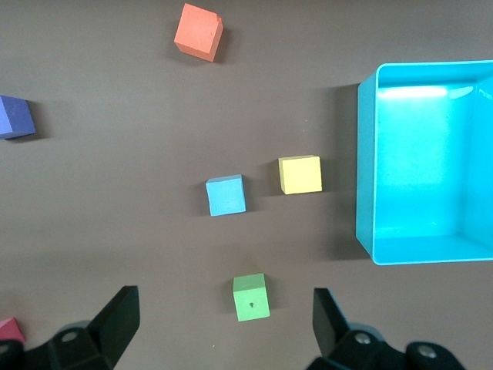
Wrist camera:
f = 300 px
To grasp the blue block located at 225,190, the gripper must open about 6 centimeters.
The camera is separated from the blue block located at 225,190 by 51 centimeters.
